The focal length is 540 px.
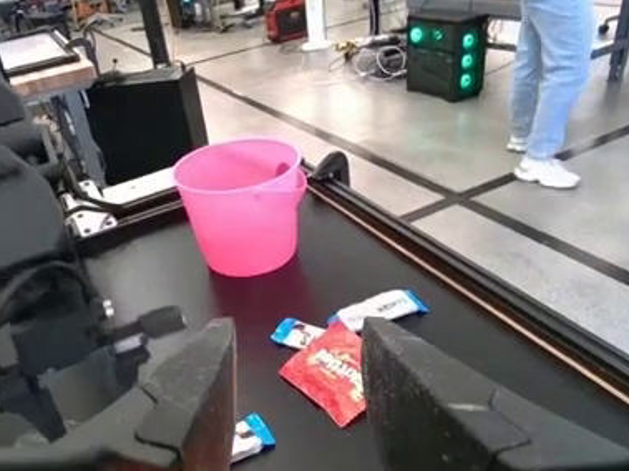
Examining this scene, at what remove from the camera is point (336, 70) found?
14.799ft

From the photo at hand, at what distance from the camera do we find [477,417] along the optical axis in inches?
2.69

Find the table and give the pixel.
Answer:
[448,359]

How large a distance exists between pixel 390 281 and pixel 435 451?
0.513 metres

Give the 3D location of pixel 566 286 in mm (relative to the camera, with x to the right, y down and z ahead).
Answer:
(838, 172, 1918)

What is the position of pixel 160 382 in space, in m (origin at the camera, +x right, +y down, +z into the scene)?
(-0.022, 0.021, 0.073)

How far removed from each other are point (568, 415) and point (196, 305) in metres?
0.354

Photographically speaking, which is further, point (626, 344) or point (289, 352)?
point (626, 344)

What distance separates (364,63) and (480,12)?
1.197 metres

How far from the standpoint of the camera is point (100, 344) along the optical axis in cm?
38.7

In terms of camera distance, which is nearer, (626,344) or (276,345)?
(276,345)

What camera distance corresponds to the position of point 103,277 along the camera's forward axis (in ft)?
2.086

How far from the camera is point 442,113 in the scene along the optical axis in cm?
342.4

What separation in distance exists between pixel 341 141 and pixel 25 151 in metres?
2.906

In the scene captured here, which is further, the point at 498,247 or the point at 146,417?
the point at 498,247

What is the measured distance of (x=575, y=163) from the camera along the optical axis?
272.3 cm

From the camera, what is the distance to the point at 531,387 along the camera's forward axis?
0.448 metres

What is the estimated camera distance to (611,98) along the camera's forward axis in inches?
133.03
